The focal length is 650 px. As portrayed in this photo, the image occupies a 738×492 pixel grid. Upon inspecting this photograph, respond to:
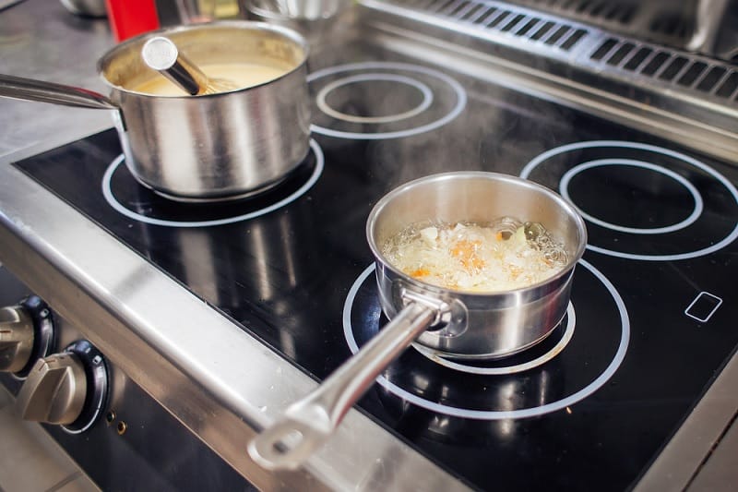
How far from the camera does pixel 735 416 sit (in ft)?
1.59

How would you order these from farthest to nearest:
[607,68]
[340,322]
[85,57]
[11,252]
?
[85,57], [607,68], [11,252], [340,322]

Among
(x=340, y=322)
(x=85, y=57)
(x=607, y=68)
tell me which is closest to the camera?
(x=340, y=322)

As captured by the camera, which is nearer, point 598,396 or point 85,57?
point 598,396

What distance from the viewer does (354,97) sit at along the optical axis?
985 mm

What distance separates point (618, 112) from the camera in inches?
35.2

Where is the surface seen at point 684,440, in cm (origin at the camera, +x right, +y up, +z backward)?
(23, -14, -47)

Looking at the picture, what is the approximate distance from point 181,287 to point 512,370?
314 millimetres

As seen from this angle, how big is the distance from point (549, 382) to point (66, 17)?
48.6 inches

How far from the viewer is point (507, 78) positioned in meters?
0.98

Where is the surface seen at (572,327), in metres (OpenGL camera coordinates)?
(0.18, -0.07, -0.56)

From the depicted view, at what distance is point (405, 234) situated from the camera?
0.61 m

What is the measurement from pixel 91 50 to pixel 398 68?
566 mm

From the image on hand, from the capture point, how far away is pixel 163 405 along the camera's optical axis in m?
0.56

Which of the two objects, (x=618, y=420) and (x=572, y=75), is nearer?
(x=618, y=420)

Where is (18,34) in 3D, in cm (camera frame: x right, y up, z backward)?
(-66, 40, -123)

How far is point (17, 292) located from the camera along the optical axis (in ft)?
2.48

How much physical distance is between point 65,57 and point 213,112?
64 centimetres

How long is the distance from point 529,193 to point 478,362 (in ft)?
0.56

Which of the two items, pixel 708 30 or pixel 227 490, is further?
pixel 708 30

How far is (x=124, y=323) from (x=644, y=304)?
47 centimetres

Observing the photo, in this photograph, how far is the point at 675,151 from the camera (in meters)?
0.82

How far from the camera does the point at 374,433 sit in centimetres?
47
